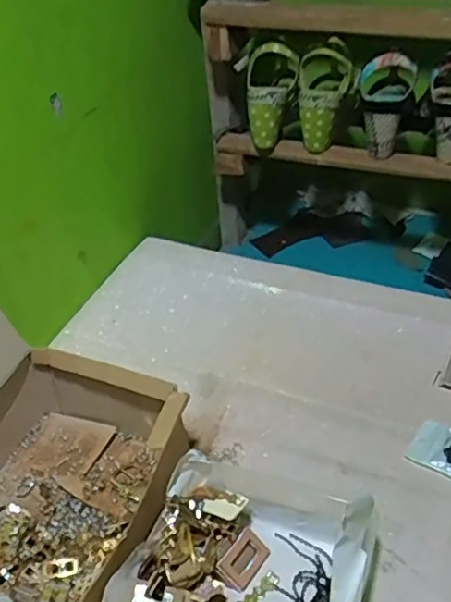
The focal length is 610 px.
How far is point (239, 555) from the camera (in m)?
0.606
